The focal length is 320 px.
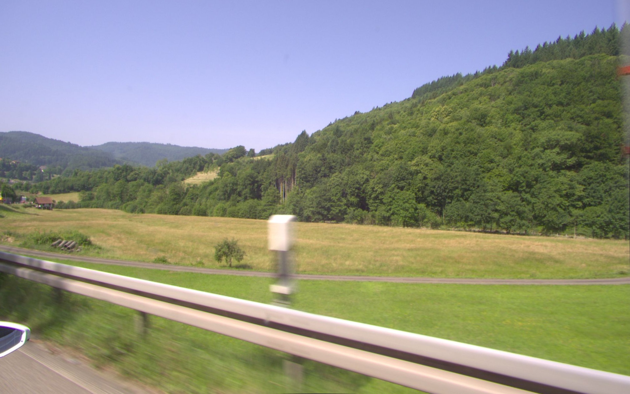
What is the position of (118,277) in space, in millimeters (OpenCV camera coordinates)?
(-23006, 8351, 37698)

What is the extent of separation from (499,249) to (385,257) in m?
25.0

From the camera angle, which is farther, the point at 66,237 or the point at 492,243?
the point at 492,243

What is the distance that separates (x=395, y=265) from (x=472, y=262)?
13.2 meters

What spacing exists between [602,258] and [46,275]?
250ft

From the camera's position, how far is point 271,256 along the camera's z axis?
58.5m

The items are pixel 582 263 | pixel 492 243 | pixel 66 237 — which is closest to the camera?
pixel 582 263

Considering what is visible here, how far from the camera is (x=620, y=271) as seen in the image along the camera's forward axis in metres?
47.9

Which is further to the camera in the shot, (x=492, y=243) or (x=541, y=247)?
(x=492, y=243)

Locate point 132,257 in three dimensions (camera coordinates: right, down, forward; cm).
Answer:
(-2891, 826, 5082)

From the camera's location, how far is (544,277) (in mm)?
46137

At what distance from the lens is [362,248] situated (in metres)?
63.9

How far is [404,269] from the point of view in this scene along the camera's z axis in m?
51.3

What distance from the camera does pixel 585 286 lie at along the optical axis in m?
41.7

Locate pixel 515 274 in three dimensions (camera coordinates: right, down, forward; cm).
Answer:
(3064, 1051, 4918)

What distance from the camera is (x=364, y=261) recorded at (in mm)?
55741

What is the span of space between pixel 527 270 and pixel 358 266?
26551mm

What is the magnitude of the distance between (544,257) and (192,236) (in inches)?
2876

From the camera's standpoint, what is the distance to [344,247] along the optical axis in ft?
216

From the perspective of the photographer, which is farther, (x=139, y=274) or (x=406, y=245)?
(x=406, y=245)

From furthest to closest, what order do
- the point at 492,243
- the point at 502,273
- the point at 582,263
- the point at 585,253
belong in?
the point at 492,243, the point at 585,253, the point at 582,263, the point at 502,273

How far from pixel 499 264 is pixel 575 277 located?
9857 mm

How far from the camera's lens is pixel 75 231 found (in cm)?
5844
